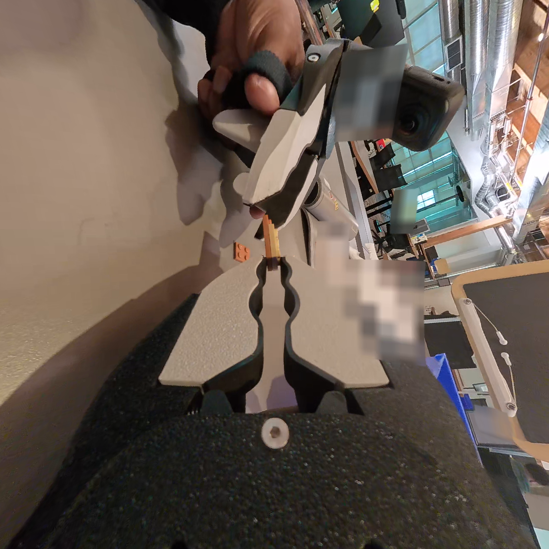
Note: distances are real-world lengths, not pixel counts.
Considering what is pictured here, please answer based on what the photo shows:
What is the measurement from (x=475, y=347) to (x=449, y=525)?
562mm

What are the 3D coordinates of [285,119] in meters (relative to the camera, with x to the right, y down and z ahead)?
(0.006, -0.086, 0.128)

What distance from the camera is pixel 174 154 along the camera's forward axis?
0.172m

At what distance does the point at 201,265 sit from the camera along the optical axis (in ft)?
0.531

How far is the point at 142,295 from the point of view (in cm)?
12.4

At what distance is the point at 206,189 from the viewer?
7.41 inches

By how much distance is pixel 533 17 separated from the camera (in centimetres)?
347.1

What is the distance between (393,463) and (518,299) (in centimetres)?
62.0

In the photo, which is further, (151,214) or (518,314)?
(518,314)

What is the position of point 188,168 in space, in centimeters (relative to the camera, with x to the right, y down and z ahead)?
(-6.7, -8.3, 17.9)

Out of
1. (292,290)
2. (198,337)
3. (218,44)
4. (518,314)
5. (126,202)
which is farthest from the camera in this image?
(518,314)

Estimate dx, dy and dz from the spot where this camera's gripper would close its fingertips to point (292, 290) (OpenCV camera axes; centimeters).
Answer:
(0.8, 1.6, -4.6)

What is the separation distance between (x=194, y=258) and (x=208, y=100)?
0.133m

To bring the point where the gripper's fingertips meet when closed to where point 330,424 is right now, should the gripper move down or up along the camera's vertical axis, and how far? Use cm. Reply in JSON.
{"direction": "down", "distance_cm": 4.3}

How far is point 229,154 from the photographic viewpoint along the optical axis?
0.229m

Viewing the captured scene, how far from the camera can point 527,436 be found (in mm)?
377

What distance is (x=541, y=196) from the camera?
12.507 ft

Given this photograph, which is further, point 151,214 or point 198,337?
point 151,214

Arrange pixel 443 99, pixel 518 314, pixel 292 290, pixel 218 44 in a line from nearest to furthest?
pixel 292 290
pixel 443 99
pixel 218 44
pixel 518 314

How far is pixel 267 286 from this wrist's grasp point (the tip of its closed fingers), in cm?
7.6

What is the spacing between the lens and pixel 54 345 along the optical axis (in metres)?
0.092

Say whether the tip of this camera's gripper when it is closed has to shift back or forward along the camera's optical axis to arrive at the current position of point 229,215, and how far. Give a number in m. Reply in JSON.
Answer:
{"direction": "forward", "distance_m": 0.057}

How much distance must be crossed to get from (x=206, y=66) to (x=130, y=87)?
0.416ft

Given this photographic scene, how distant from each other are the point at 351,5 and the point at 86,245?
6.358 metres

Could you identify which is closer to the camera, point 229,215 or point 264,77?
point 264,77

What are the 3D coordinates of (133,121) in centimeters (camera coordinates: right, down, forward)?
(-9.3, -10.0, 15.1)
